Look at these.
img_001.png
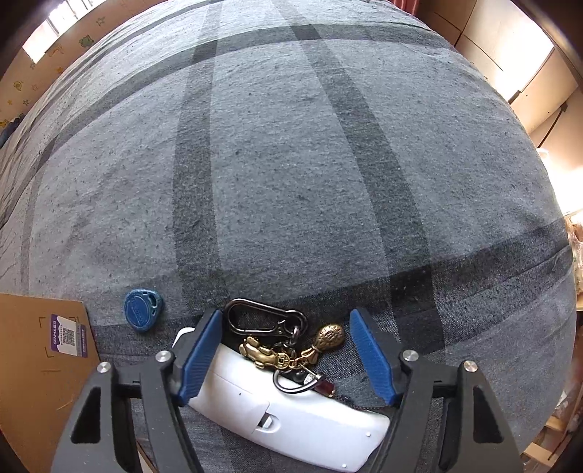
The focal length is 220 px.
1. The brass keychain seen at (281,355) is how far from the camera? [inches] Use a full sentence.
The brass keychain seen at (281,355) is at a depth of 4.3 inches.
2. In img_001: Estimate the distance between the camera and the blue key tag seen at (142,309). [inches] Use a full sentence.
From the lens, the blue key tag seen at (142,309) is about 4.5 inches away.
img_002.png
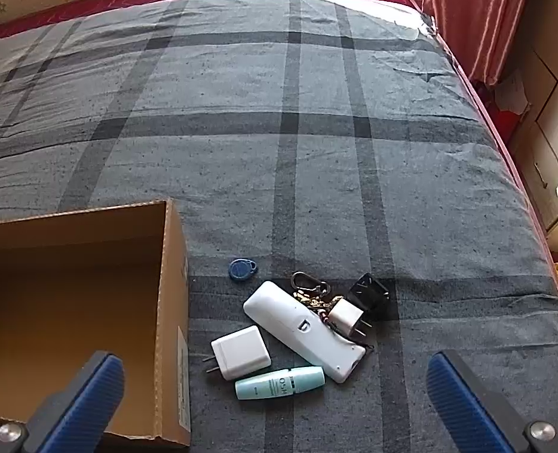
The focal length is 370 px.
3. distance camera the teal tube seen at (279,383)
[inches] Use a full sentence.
From the viewpoint of this photo, the teal tube seen at (279,383) is 13.0 inches away.
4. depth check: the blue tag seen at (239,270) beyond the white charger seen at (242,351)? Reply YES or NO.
YES
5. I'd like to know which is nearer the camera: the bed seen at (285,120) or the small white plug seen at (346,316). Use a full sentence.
For the bed seen at (285,120) versus the small white plug seen at (346,316), closer to the camera is the small white plug.
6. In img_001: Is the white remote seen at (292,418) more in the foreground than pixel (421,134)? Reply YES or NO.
YES
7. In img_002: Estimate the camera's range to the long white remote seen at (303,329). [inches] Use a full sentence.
Seen from the camera, the long white remote seen at (303,329) lies at a depth of 14.5 inches.
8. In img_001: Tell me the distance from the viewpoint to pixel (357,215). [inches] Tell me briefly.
Pixel (357,215) sits 4.6 inches from the camera.
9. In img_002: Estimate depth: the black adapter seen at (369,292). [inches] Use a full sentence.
The distance between the camera and the black adapter seen at (369,292) comes out to 15.0 inches.
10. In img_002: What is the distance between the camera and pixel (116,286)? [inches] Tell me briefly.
Pixel (116,286) has a depth from the camera of 16.0 inches.
